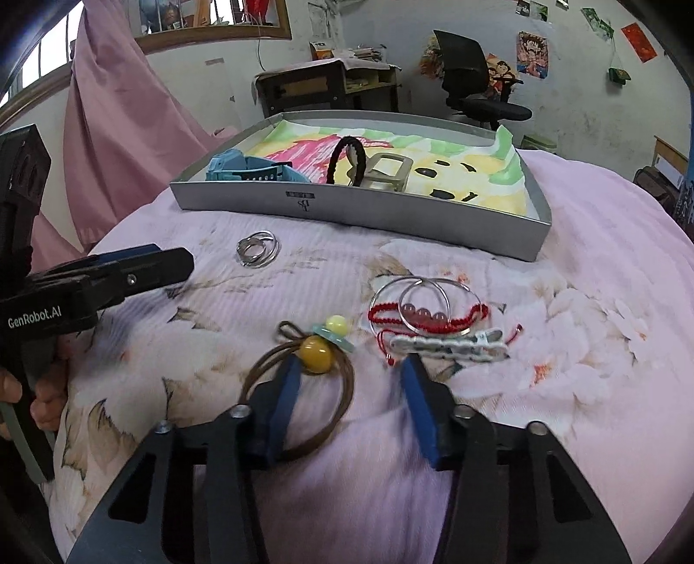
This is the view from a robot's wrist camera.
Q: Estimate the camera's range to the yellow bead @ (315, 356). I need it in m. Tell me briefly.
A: Looks like 0.113 m.
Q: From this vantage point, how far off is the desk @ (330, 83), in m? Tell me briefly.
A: Depth: 0.787 m.
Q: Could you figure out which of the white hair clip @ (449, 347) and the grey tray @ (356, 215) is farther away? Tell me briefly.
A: The grey tray sits farther back.
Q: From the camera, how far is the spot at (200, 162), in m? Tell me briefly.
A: 0.252 m, roughly.
